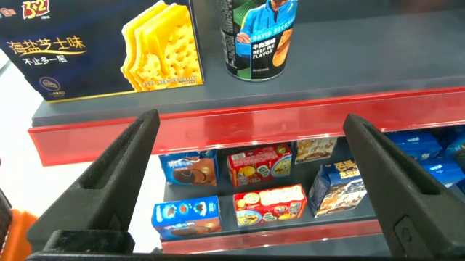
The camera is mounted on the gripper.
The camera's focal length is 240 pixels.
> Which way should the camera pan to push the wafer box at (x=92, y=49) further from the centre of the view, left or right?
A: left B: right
B: right
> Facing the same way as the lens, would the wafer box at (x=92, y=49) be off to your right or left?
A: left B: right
A: left
